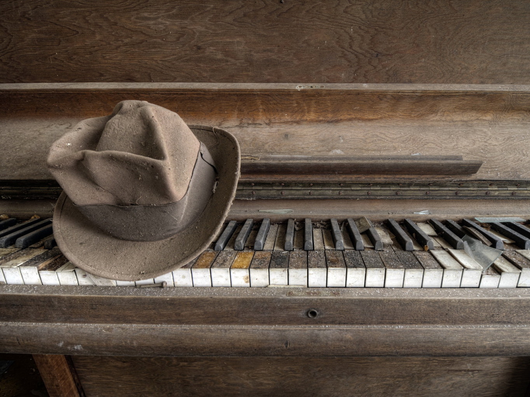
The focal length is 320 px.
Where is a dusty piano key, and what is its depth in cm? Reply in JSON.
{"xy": [23, 259], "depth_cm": 41.5}
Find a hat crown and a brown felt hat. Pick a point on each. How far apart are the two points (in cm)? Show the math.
Hat crown: pixel (127, 158), depth ~ 33.0 cm
Brown felt hat: pixel (140, 190), depth ~ 35.4 cm
Gap across the image ~ 3.3 cm
Depth gap = 35.4 - 33.0 = 2.4 cm
Straight-line distance = sqrt(gap across the image**2 + depth gap**2) = sqrt(3.3**2 + 2.4**2) = 4.1 cm
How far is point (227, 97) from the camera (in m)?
0.536
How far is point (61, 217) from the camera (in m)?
0.413
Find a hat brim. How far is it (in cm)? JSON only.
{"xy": [159, 252], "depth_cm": 40.4}
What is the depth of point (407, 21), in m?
0.511
